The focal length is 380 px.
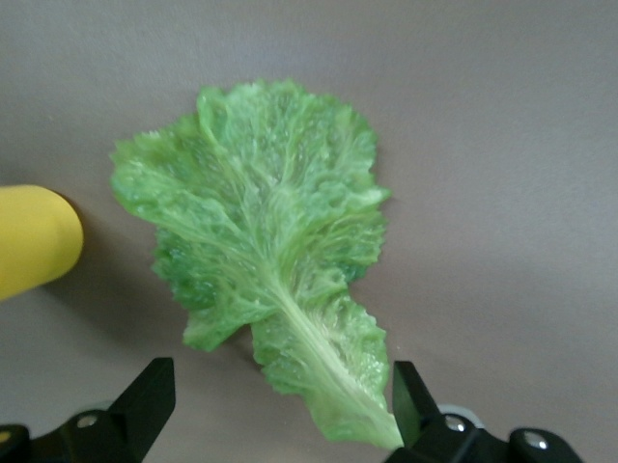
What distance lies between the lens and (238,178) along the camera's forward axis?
0.158 metres

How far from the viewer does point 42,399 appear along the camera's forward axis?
20.1 cm

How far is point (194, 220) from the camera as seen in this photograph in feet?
0.512

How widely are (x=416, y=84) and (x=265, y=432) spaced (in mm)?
190

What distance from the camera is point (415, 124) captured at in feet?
0.554

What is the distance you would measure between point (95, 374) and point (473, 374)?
0.197 m

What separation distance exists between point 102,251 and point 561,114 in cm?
22.5

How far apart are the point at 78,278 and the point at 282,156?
0.123 metres

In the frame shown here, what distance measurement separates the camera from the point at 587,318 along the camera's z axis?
7.09 inches

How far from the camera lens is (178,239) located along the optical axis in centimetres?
17.4

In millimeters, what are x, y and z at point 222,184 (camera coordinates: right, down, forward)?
(-38, -21, 159)

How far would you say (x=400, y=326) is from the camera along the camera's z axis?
0.185 meters

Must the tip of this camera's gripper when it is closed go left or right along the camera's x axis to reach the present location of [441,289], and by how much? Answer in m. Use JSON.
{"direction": "right", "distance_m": 0.074}

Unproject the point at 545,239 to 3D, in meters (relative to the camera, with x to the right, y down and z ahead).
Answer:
(0.110, 0.003, 0.175)

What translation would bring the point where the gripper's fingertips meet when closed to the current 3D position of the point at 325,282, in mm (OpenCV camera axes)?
(17, -38, 6)

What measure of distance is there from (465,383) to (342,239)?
99 mm

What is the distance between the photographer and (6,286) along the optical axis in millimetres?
145

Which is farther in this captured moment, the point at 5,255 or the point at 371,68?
the point at 371,68

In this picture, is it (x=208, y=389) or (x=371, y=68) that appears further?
(x=208, y=389)

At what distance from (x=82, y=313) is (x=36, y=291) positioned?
1.04 inches

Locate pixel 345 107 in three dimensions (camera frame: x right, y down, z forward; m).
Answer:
(0.015, -0.055, 0.163)

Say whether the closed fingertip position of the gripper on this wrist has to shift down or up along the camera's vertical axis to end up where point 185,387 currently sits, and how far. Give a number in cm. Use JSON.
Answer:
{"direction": "down", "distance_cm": 2.1}

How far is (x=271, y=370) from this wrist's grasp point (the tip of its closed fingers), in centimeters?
1.0

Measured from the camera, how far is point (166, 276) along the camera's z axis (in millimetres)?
181

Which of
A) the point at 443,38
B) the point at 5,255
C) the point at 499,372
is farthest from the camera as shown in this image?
the point at 499,372

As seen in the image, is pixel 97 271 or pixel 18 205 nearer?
pixel 18 205

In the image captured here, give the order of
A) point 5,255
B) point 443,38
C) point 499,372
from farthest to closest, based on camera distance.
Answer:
point 499,372 > point 443,38 > point 5,255
